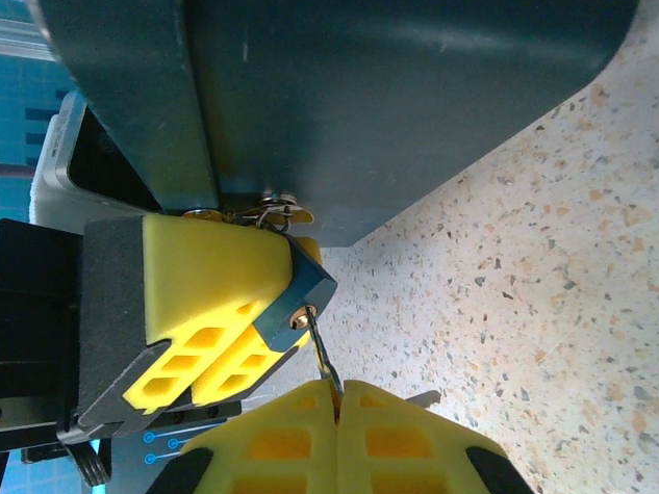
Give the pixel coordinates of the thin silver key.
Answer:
[323, 357]

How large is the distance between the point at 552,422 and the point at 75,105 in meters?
0.19

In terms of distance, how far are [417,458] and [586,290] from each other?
66mm

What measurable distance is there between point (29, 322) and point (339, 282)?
149 mm

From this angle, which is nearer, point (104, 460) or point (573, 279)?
point (573, 279)

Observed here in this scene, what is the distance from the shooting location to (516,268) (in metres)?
0.12

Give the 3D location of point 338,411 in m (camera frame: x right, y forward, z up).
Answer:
(0.002, 0.076, -0.031)

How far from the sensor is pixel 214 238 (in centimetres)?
10.5

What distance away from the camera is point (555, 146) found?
10.5 cm

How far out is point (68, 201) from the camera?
153 millimetres

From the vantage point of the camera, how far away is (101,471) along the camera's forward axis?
152 mm

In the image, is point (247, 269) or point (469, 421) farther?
point (469, 421)

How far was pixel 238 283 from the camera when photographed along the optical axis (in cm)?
10.1

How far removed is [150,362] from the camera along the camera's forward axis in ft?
0.32

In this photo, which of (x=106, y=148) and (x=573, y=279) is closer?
(x=573, y=279)

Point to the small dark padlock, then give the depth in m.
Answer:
(302, 287), 0.103 m

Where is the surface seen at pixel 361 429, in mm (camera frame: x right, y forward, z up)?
(6, 69, -31)

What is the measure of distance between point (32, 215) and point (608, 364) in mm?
191

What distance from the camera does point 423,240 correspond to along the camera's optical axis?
0.16 m
